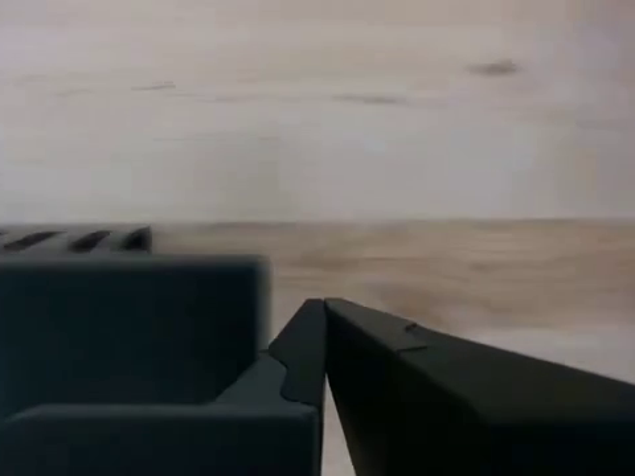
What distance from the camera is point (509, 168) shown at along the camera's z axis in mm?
146

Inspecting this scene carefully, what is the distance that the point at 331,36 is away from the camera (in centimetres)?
13.2

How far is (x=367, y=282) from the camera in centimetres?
14.5

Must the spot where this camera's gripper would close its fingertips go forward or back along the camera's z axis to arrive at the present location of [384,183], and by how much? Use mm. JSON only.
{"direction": "forward", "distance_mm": 31}

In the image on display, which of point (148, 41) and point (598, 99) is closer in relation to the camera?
point (148, 41)

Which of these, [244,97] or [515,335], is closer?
[244,97]

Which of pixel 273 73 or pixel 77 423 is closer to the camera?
pixel 77 423

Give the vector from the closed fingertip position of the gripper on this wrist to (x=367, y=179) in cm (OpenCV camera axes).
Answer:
(1.5, -3.8, 3.0)

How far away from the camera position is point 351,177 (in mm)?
139

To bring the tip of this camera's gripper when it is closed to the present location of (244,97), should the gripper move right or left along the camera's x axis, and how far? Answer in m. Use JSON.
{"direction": "left", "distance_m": 0.023}

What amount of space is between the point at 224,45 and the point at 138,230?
0.063 meters

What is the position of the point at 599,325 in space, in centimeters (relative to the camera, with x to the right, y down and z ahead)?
(9.8, 3.1, 15.8)

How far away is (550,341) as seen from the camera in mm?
157

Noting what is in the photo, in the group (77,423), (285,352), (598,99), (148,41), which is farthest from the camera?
(598,99)

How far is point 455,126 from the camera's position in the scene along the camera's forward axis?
0.141 metres

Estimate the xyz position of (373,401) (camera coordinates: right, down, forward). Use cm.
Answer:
(0.9, 2.6, 6.8)

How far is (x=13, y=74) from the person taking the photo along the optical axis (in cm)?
12.1

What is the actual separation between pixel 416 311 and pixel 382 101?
7.0 centimetres

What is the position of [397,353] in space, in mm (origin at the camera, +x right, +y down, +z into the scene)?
(12, 18, 68)

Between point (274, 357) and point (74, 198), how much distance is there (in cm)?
9.4

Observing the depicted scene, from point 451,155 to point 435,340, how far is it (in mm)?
83

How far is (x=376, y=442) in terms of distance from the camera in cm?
6.7

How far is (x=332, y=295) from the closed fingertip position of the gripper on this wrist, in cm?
3.5

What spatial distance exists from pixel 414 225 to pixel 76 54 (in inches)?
4.63

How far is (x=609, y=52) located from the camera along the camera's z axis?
5.70 inches

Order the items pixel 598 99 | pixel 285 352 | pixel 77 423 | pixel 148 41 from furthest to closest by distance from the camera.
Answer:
1. pixel 598 99
2. pixel 148 41
3. pixel 285 352
4. pixel 77 423

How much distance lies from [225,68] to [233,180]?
0.112 feet
